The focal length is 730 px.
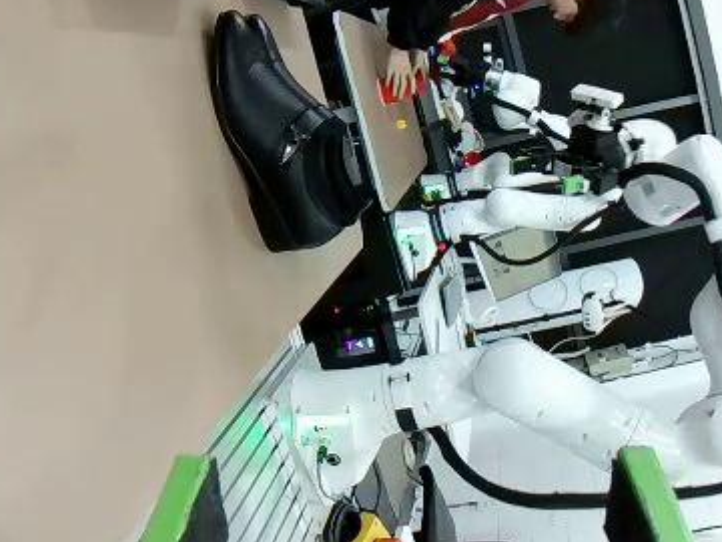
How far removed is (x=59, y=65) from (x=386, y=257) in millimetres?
1633

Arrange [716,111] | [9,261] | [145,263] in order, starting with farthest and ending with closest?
[716,111], [145,263], [9,261]

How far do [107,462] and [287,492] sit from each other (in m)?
0.618

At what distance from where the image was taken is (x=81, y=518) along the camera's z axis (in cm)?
39.1

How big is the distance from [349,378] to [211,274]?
1.619 feet

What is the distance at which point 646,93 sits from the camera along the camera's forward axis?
14.007 feet

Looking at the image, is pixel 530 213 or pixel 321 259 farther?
pixel 530 213

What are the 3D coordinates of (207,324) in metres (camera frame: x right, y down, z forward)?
(-0.132, 0.045, 0.616)

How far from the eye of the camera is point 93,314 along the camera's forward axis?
1.496ft

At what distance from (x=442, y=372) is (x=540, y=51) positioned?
3.813 m

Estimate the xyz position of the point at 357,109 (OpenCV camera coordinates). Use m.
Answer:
(-0.012, -0.444, 1.971)

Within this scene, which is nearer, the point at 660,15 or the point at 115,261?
the point at 115,261

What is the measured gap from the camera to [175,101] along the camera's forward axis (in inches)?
25.26

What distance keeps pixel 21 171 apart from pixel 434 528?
2506 mm

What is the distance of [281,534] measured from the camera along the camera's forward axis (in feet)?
3.144

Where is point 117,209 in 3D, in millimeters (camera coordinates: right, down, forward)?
(-179, -44, 514)

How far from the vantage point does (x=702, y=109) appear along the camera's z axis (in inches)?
164.65

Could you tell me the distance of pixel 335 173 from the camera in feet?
2.629

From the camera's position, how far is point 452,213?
2.179 metres

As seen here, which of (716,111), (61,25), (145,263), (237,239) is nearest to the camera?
(61,25)

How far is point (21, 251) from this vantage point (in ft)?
1.303

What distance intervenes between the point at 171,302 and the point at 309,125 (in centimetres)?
28.1

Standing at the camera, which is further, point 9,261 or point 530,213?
point 530,213
